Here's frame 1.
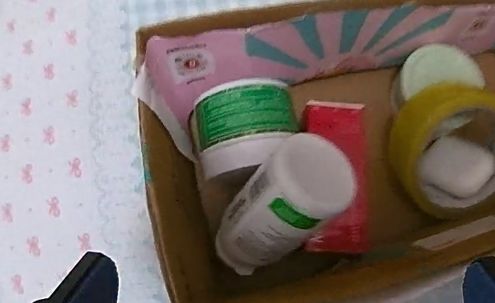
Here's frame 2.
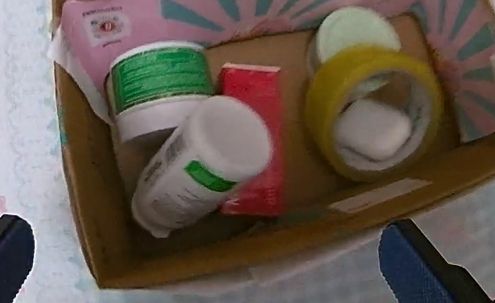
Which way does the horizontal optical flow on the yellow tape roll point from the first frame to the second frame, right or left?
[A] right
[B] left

[B]

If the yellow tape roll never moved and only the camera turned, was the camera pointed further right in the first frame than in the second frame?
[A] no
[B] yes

[A]

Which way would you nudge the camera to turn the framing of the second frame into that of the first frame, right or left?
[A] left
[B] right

[A]

